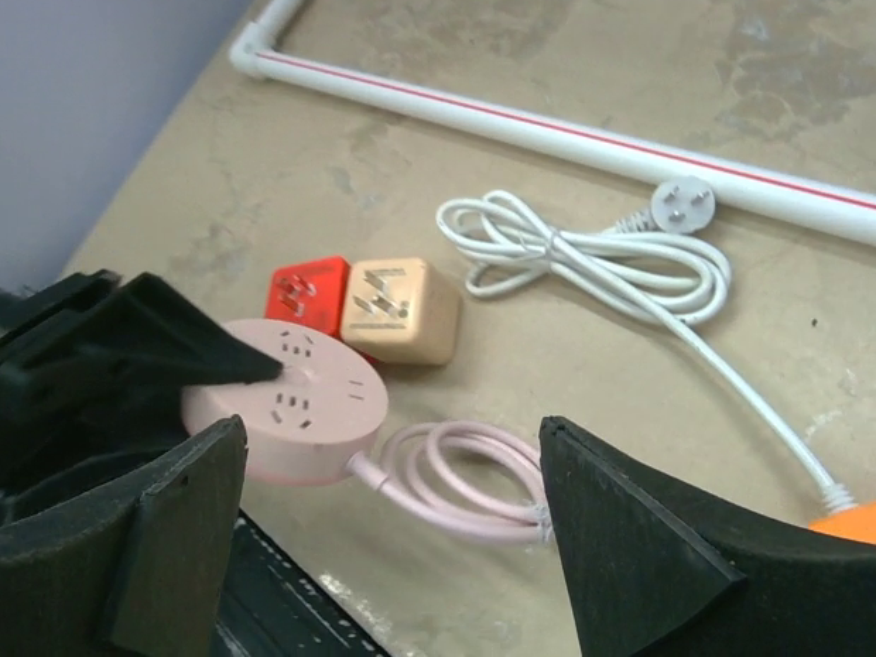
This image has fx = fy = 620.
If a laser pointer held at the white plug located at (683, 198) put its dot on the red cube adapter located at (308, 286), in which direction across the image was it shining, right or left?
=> left
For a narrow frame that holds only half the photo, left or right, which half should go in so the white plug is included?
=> right
